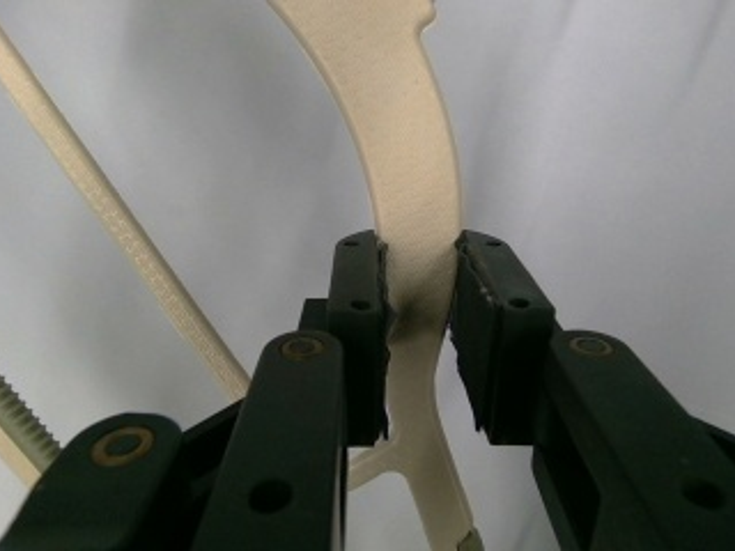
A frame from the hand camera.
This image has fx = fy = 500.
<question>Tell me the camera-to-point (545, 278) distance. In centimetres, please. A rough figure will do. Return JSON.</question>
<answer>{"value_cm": 15}</answer>
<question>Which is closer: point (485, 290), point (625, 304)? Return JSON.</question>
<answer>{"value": "point (485, 290)"}</answer>
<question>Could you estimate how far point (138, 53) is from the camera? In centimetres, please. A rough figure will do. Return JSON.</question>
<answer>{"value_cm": 14}</answer>
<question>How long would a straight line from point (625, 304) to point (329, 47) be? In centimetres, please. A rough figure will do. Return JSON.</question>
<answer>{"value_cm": 12}</answer>
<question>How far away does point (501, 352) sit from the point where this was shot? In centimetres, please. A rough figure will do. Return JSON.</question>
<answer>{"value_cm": 7}</answer>
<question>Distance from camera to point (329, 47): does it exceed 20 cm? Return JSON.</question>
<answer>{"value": false}</answer>
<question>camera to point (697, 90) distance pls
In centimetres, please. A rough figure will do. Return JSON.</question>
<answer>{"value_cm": 13}</answer>
